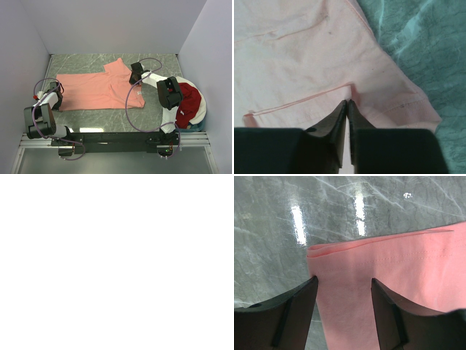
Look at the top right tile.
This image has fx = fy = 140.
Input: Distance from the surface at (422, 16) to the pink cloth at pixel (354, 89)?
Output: 8.9 cm
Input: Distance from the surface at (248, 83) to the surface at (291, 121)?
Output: 7.8 cm
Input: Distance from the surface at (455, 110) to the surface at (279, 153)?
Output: 15.2 cm
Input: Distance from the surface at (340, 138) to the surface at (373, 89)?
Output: 6.2 cm
